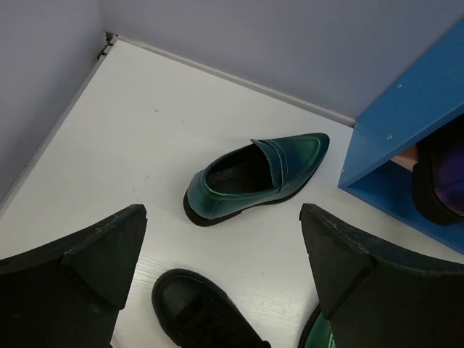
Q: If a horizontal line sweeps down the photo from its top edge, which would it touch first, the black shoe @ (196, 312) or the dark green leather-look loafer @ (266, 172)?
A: The dark green leather-look loafer
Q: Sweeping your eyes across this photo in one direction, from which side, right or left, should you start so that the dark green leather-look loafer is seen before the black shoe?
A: Right
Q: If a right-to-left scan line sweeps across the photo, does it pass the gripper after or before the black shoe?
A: Before
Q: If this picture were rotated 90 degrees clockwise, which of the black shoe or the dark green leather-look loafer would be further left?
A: The black shoe
